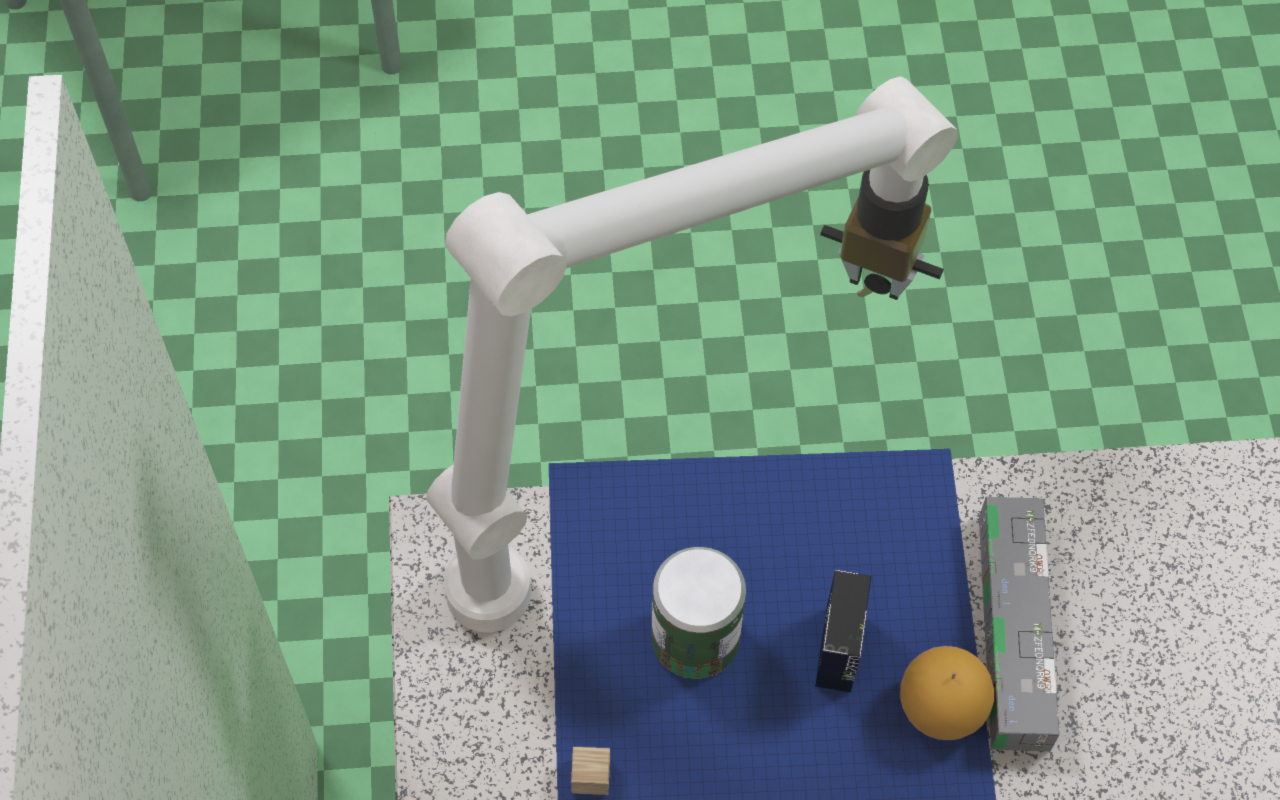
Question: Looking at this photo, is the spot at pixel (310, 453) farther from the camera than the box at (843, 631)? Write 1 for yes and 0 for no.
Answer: 1

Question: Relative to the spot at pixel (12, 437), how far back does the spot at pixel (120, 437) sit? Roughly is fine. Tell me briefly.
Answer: About 0.2 m.

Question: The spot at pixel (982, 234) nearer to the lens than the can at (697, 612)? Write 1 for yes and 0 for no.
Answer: 0

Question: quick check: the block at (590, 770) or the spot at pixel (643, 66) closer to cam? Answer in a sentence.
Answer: I'd say the block at (590, 770).

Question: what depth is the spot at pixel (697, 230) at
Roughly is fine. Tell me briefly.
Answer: Somewhere near 2.7 m.

